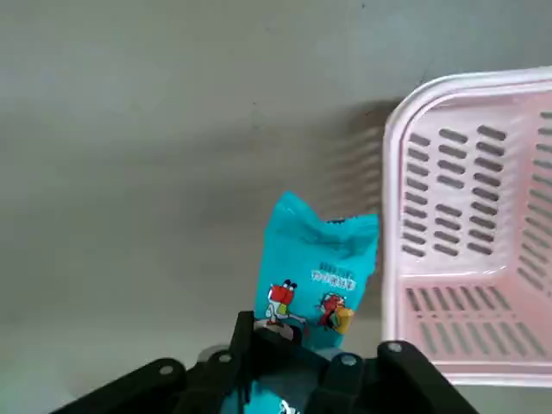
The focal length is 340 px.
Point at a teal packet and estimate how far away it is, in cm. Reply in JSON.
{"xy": [319, 262], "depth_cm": 13.7}
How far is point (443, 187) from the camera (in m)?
0.40
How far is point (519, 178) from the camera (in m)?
0.38
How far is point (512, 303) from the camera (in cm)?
38.6
